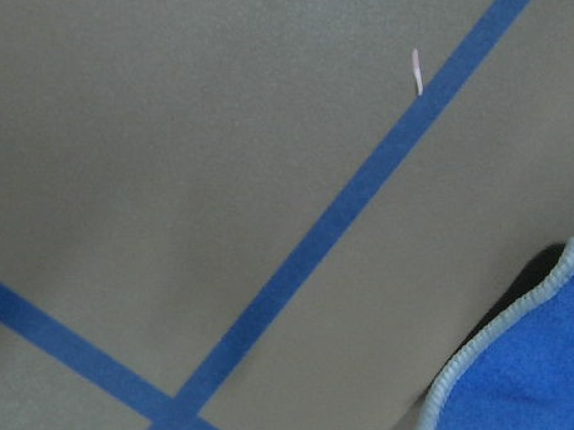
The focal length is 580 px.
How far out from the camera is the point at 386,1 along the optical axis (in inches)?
7.40

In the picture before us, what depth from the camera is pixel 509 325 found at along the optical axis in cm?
20.5

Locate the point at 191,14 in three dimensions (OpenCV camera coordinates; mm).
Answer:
(-29, -62, 176)

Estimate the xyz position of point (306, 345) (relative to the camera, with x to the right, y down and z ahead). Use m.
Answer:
(0.007, 0.045, 0.198)

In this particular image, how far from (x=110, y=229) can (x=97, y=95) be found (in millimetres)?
41

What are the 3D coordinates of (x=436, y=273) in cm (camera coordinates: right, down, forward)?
(5.3, 2.1, 20.4)

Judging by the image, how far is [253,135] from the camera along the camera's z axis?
0.607ft

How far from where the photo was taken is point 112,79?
0.572 feet

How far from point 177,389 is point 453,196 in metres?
0.115

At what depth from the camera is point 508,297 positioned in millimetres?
211

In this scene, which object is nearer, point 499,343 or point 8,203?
point 8,203

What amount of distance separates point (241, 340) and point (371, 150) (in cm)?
7.7

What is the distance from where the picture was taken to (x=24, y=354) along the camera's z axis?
180 mm

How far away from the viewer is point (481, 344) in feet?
0.675

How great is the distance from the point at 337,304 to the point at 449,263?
0.043 m

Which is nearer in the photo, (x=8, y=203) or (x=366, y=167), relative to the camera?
(x=8, y=203)

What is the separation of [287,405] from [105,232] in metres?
0.085

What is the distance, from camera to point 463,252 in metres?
0.206

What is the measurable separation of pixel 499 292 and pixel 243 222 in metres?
0.098

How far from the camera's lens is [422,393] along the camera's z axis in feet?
0.688
